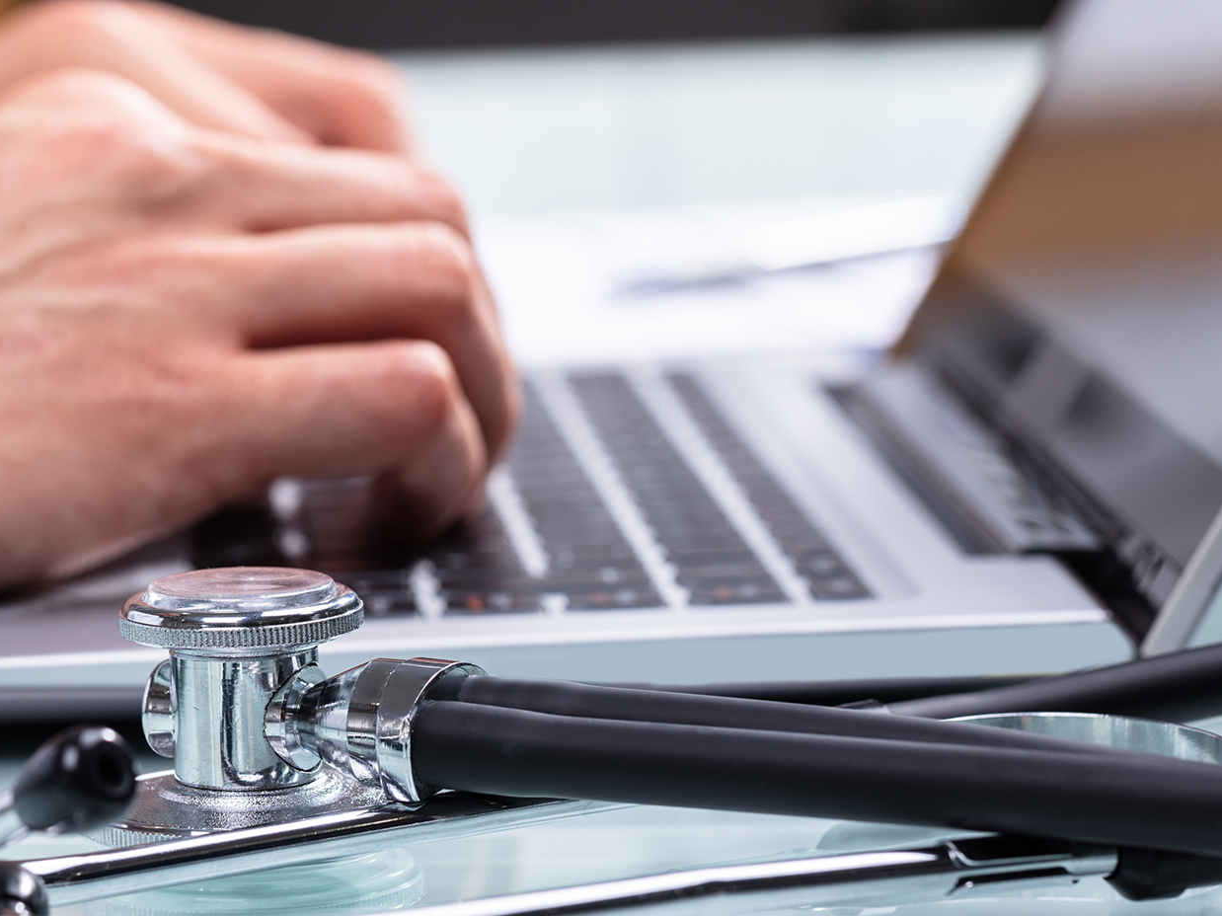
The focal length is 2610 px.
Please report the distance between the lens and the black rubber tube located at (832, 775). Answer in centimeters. Roughly 32.7 cm.
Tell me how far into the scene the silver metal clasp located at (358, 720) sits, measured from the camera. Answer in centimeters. Looks like 35.2 cm.
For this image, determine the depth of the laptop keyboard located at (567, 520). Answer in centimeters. I'd say 54.1 cm.
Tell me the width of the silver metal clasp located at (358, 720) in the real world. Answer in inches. Just about 0.6 in.
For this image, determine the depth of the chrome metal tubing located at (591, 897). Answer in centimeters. It's about 32.3 cm away.
